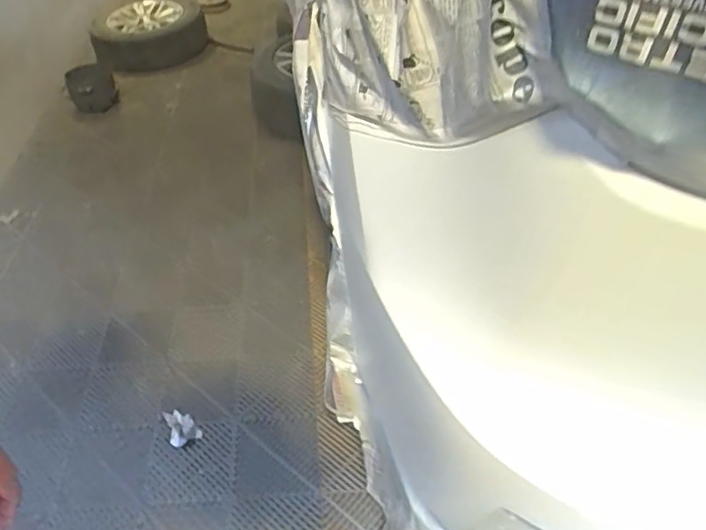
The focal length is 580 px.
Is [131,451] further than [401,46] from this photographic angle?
Yes

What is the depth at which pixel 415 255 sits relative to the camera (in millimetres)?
729

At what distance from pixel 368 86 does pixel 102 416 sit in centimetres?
116.5

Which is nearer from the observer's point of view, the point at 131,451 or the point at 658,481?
the point at 658,481

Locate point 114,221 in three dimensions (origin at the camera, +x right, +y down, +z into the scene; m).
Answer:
(-0.918, -0.166, 2.157)

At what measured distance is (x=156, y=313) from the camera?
175.1cm

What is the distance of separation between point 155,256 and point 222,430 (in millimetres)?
836

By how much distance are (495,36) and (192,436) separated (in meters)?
1.212

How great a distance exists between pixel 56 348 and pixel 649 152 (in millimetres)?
1609

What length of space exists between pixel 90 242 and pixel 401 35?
1.823 m

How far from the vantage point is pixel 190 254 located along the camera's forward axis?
194.8 cm

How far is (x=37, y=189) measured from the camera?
2161mm

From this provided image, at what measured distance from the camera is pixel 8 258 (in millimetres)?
1842

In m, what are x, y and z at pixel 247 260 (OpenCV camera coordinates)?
(-0.338, -0.014, 1.835)

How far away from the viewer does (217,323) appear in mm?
1641

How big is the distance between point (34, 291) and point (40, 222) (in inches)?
17.25

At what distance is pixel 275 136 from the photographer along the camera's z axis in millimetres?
2257

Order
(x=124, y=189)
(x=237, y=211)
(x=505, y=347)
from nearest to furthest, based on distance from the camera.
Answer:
(x=505, y=347) → (x=237, y=211) → (x=124, y=189)

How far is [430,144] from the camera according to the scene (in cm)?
55.1

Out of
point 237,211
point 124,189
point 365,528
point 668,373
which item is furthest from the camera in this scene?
point 124,189

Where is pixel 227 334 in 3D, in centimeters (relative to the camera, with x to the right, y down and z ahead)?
(-35.4, 19.6, 160.8)

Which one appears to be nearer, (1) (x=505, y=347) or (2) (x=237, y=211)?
(1) (x=505, y=347)

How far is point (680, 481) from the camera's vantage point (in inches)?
19.82
